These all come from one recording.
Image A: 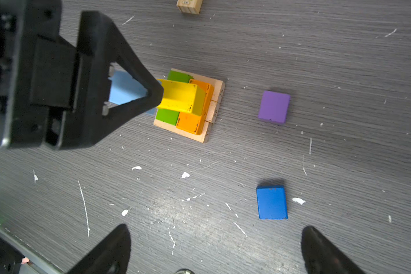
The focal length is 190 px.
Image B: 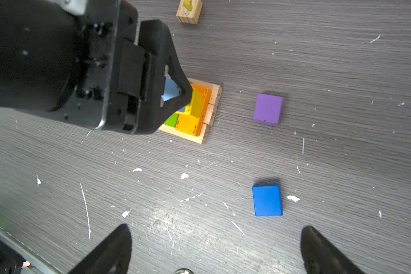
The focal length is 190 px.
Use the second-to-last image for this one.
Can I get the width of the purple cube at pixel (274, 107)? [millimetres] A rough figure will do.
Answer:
30
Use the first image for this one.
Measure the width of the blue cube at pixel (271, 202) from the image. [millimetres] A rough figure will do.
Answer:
30
